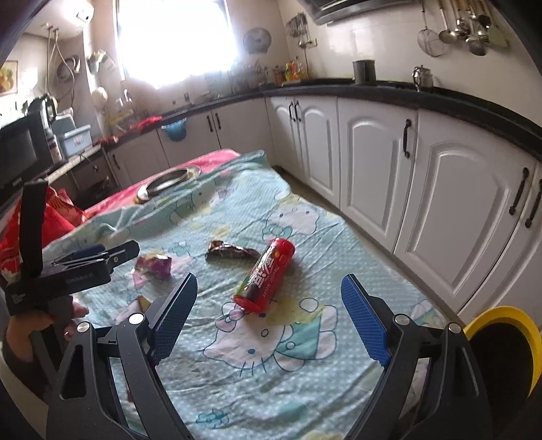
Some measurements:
- Please give distance of point [129, 280] from point [268, 65].
[A] 396.6 cm
[B] 214.5 cm
- B
- What's the camera's distance to point [321, 174]?
[A] 113.4 cm
[B] 60.5 cm
[C] 212.9 cm
- A
- From where the camera is, is point [353, 60] the more distant one compared to point [153, 229]?
[A] Yes
[B] No
- A
- Identify the one closer to the camera: point [387, 320] or point [223, 131].
[A] point [387, 320]
[B] point [223, 131]
- A
- Nearer to camera: point [268, 65], or point [129, 280]?
[A] point [129, 280]
[B] point [268, 65]
- A
- So how far is point [153, 229] from point [223, 131]?
[A] 126.1 cm
[B] 58.7 cm
- A
